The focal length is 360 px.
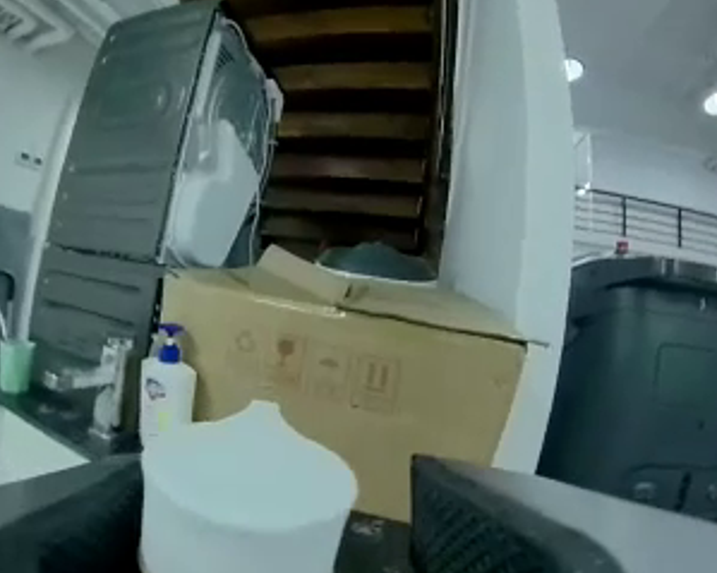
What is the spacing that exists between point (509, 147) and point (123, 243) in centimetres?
100.1

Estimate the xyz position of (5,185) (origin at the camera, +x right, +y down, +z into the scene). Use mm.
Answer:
(-2260, -673, 1619)

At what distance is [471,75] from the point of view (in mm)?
1567

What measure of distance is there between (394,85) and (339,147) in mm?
553

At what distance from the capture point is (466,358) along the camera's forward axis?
0.424 meters

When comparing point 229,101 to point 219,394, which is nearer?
point 219,394

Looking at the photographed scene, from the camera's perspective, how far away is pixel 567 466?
0.765 metres

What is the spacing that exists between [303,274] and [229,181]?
0.371 meters

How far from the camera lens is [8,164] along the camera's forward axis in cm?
160.6

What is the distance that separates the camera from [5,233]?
5.096 feet

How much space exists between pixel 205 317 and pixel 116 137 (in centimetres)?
77.7

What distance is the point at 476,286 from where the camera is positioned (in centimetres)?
106.1

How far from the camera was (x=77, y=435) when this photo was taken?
1.396 ft

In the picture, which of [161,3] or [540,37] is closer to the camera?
[540,37]

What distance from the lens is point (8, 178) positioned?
64.15 inches

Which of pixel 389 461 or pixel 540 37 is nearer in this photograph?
pixel 389 461

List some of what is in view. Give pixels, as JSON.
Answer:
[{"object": "white cap", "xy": [245, 511]}]

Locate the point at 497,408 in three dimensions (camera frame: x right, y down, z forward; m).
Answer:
(0.169, 0.144, 0.425)
